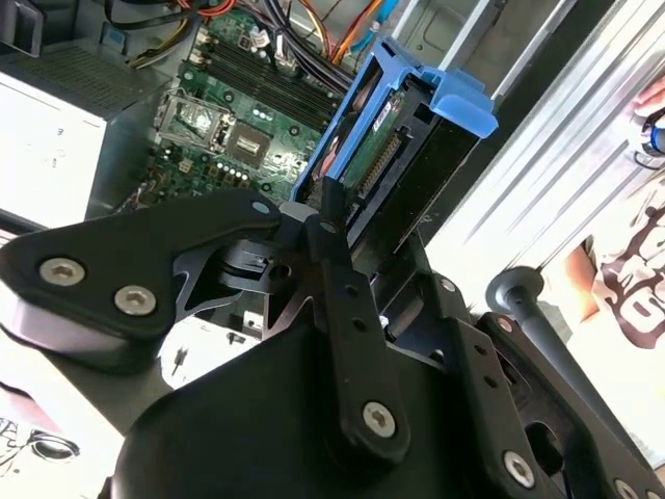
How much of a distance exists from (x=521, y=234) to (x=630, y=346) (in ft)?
0.96

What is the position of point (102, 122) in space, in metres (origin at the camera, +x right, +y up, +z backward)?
(-0.166, 0.091, -0.296)

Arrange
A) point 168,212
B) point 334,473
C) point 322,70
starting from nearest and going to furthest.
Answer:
point 334,473 < point 168,212 < point 322,70

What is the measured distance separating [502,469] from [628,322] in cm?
71.8

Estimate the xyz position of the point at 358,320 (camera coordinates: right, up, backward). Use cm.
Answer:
(0.6, -1.5, -8.4)

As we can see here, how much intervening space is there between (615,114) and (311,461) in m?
0.53

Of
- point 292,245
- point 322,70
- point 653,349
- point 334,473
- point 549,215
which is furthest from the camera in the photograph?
point 653,349

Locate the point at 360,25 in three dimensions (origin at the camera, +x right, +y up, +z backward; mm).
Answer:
(24, 183, -338)

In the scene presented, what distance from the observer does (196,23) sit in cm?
37.9

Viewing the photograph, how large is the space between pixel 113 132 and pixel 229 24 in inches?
6.17

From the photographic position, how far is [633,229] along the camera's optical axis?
0.68 metres

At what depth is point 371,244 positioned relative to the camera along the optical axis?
0.14 meters

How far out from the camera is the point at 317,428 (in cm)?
6.6

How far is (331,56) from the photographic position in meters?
0.35

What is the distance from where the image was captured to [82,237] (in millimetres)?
75

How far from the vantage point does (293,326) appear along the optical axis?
8.5 cm

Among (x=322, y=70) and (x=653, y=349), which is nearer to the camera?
(x=322, y=70)

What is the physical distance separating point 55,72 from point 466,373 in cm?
36.7

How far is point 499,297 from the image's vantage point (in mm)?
580

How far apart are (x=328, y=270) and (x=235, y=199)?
33mm

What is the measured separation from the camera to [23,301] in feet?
0.20

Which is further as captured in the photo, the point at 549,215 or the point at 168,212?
the point at 549,215

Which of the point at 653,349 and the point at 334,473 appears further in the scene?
the point at 653,349
